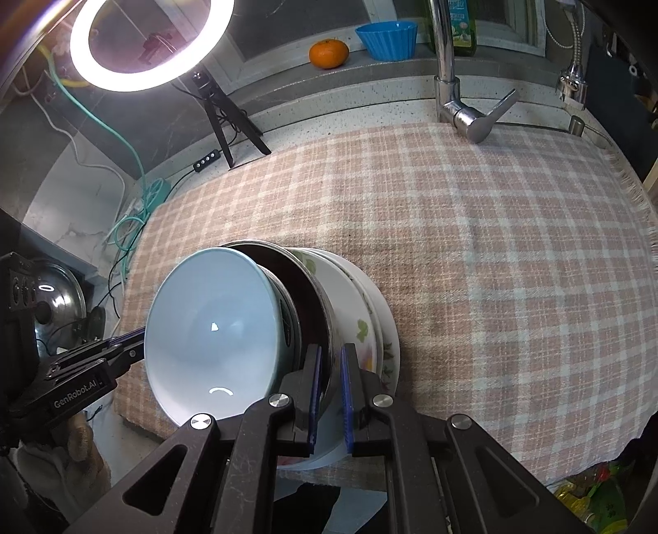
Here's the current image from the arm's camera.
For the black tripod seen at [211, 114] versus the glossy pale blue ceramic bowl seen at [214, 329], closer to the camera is the glossy pale blue ceramic bowl.
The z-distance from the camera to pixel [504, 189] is 222 millimeters.
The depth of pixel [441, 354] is 192 millimeters.
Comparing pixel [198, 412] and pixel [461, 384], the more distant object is pixel [461, 384].
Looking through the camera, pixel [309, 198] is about 293 millimeters away.
